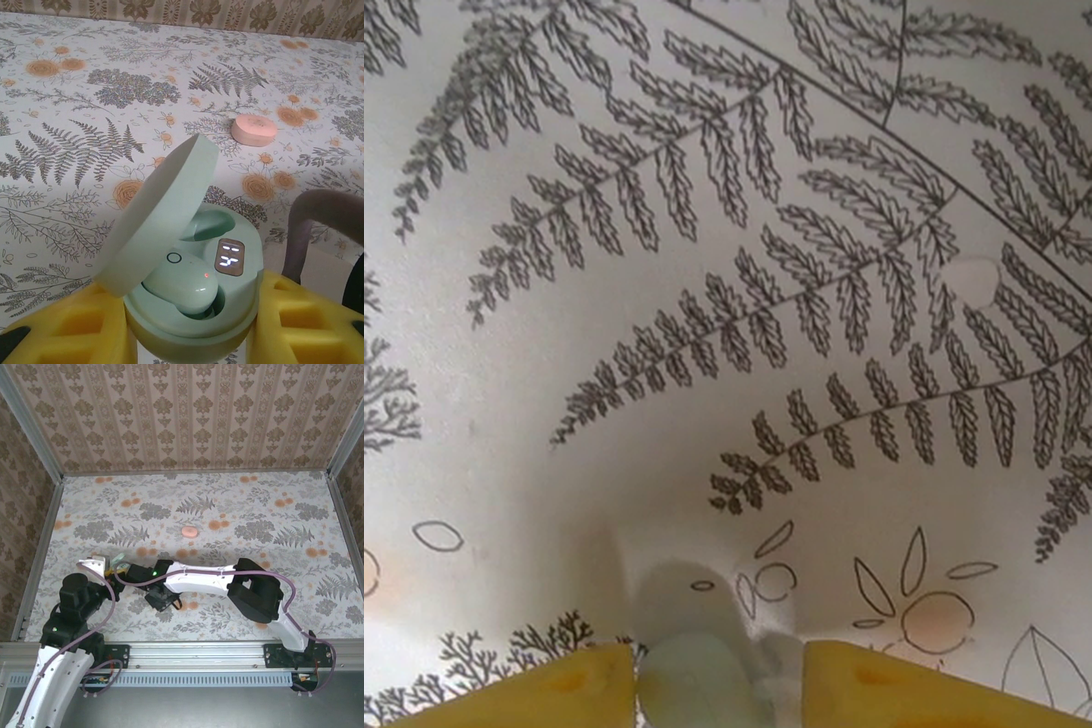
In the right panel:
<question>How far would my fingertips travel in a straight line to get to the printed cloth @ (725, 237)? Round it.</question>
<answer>6 cm</answer>
